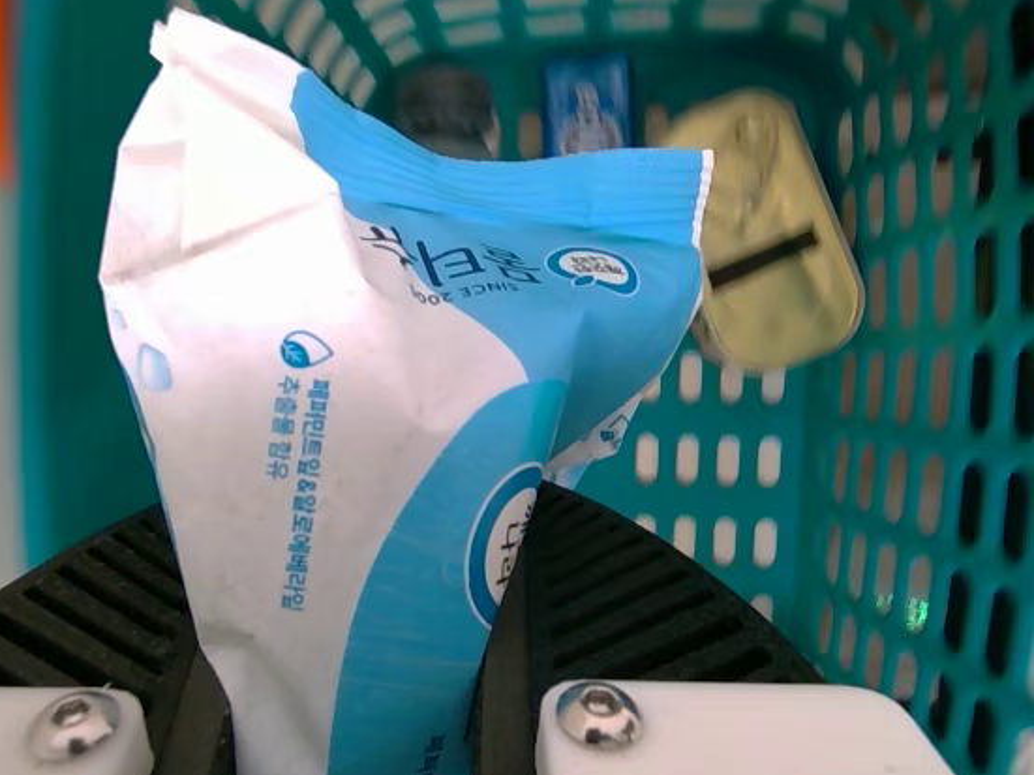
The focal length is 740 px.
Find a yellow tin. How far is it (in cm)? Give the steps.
Pixel: (764, 229)
Endpoints: (708, 102), (796, 364)
Size in pixels = sqrt((796 - 708)^2 + (364 - 102)^2) = 276 px
Physical size: about 10.4 cm
Distance from the camera = focal length * physical size / size in pixels = 740 * 10.4 / 276 = 27.9 cm
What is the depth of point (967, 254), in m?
0.219
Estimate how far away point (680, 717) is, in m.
0.066
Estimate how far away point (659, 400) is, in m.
0.331
